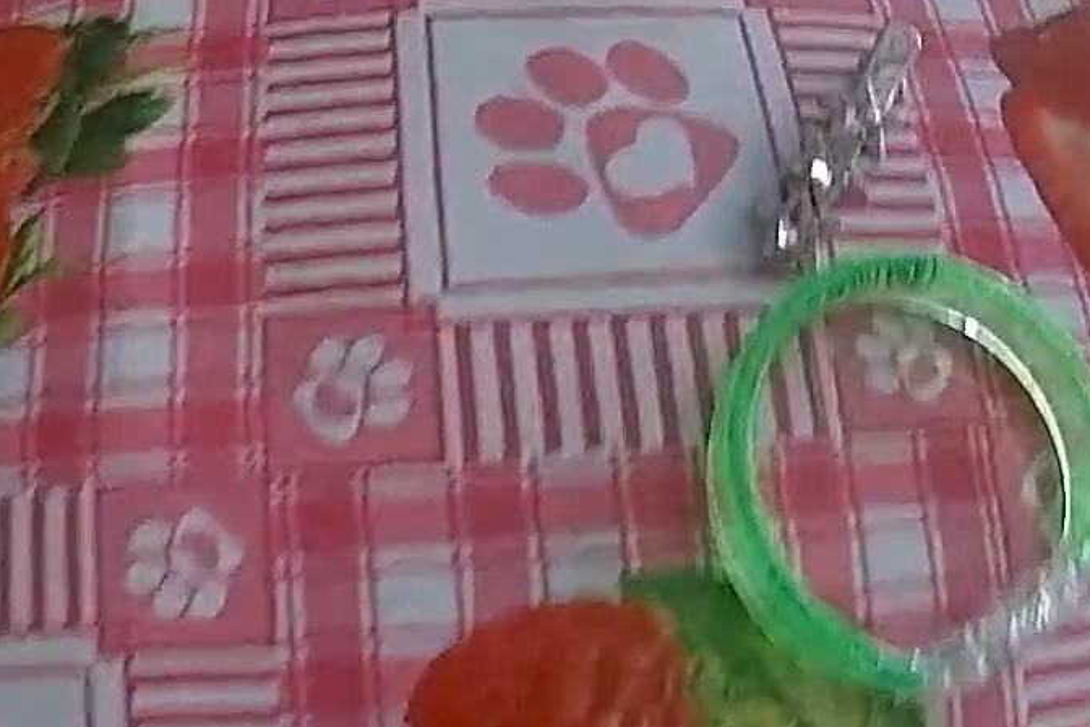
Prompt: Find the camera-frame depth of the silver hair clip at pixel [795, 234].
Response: It's roughly 17.2 centimeters from the lens.

